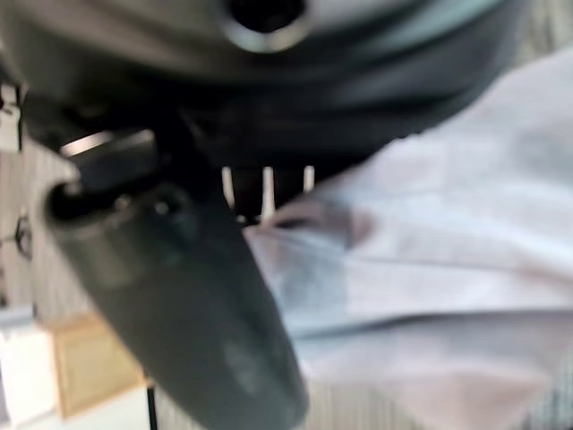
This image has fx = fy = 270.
How far apart are the surface at 558,204 and the surface at 413,316 in real space, point to point?
(A) 46mm
(B) 74mm
(C) 119mm
Answer: B
What's the camera's distance to the surface at 381,298?
(A) 23mm
(B) 47mm
(C) 99mm
Answer: C
Depth reading at the surface at 208,246?
(A) 53mm
(B) 26mm
Answer: A
I'd like the distance from the camera to the surface at 446,117.
(A) 61mm
(B) 32mm
Answer: A
Identify whichever of the surface at 558,204 and the surface at 82,83 lies farther from the camera.
(A) the surface at 558,204
(B) the surface at 82,83
Answer: A
Tell me how far into the scene the surface at 413,316 sits, measured from the camera.
(A) 70mm
(B) 218mm
(C) 149mm
(D) 103mm
Answer: D
Not the pixel distance, the real one: how far is the surface at 208,246 from the surface at 82,83?
(A) 73mm
(B) 34mm
Answer: B
What is the distance between the camera and the surface at 397,296?
(A) 51mm
(B) 27mm
(C) 100mm
Answer: C
